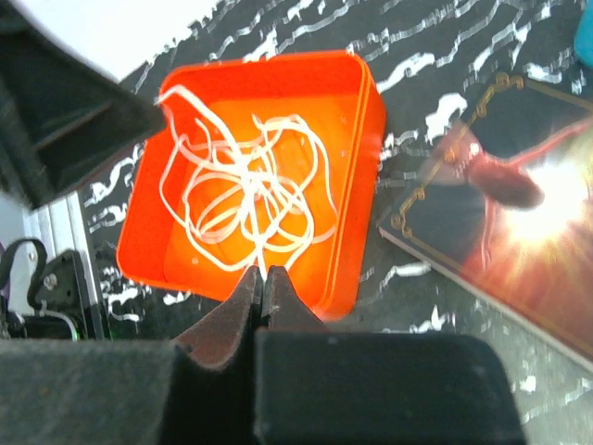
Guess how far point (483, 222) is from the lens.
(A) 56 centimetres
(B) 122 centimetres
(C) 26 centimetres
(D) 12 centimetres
C

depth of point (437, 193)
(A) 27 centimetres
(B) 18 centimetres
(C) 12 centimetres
A

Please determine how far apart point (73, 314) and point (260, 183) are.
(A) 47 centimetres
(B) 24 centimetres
B

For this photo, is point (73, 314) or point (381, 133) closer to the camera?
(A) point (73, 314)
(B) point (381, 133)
B

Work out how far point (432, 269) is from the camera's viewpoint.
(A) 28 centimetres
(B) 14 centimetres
A

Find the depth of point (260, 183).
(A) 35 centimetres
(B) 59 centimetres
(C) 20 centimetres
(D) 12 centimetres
A

